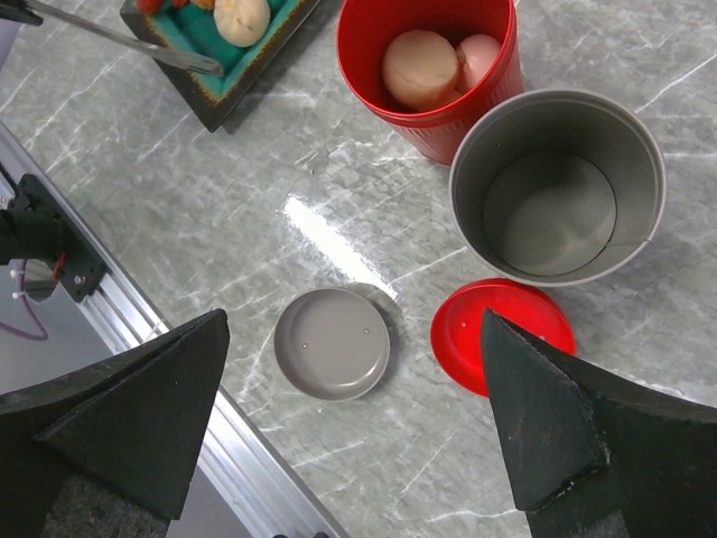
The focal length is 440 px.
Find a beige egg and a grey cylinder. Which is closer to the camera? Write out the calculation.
Beige egg: pixel (242, 19), depth ≈ 43.2 cm
Grey cylinder: pixel (558, 185), depth ≈ 36.3 cm
Depths: 36.3 < 43.2
Closer: grey cylinder
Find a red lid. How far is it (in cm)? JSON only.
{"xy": [521, 303], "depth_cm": 35.0}
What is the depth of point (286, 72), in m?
0.460
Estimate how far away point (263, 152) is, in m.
0.473
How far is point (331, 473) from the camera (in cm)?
45.3
